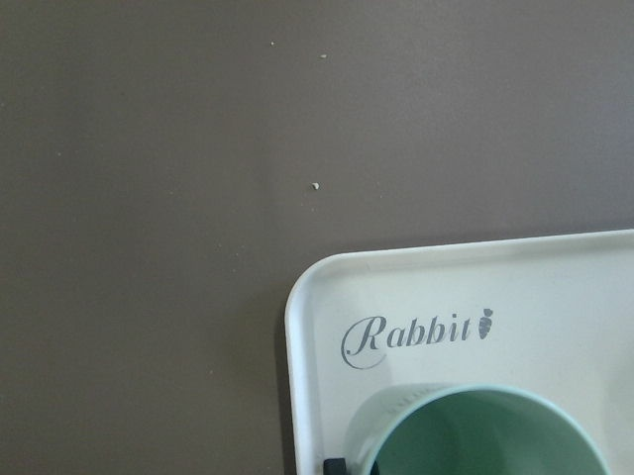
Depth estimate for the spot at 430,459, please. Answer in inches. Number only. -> 9.1
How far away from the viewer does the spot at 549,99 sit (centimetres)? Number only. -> 28.6
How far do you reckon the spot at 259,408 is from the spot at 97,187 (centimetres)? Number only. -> 15.0
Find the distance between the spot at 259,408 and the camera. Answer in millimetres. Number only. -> 245
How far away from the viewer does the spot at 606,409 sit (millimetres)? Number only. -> 258
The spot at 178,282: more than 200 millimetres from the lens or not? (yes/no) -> Yes
